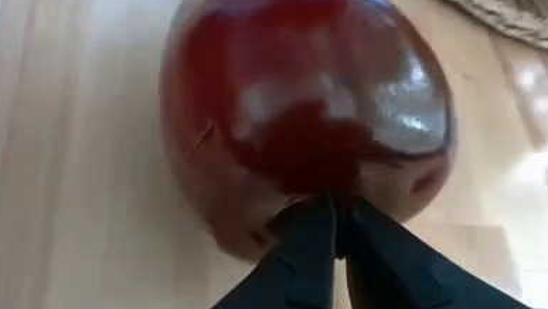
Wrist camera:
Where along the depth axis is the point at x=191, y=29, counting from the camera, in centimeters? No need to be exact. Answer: About 12 centimeters
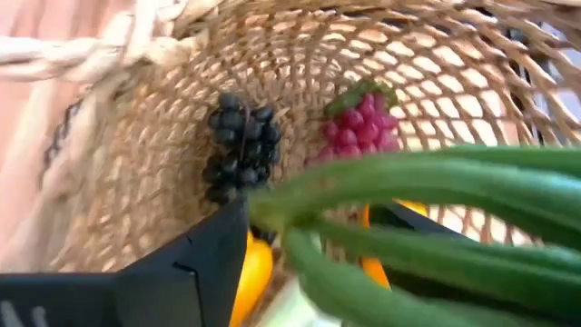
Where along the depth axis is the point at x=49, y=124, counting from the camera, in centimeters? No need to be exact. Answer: About 30 centimeters
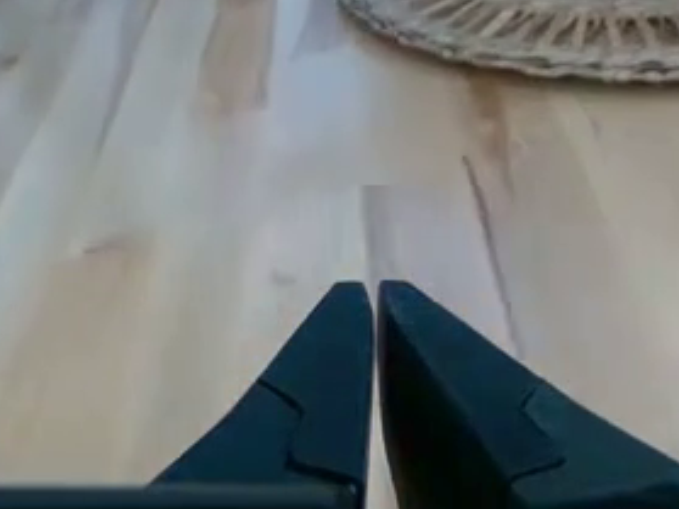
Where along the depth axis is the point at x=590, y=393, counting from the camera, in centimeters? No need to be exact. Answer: About 22 centimeters
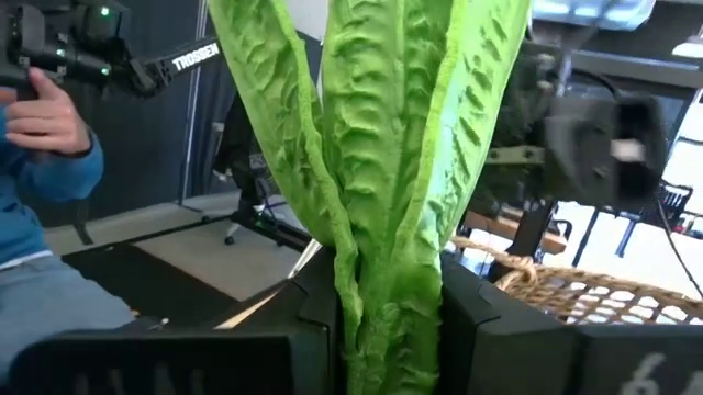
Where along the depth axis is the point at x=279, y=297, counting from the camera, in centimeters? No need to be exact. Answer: About 7 centimeters
